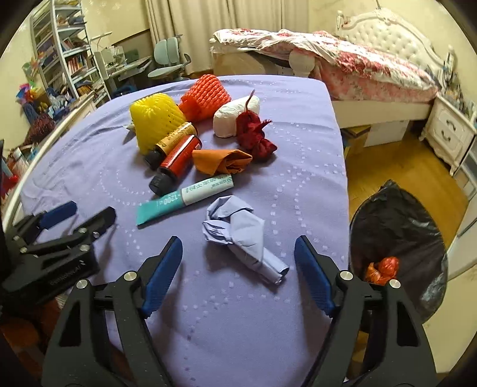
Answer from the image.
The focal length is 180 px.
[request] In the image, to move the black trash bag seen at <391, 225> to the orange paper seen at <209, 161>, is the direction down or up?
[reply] Up.
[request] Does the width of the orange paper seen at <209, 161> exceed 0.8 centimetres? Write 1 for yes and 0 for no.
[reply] 1
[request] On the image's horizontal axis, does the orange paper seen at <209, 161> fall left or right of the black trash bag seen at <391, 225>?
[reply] Left.
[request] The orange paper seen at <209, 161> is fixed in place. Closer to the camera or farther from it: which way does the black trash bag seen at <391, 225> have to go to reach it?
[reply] Closer.
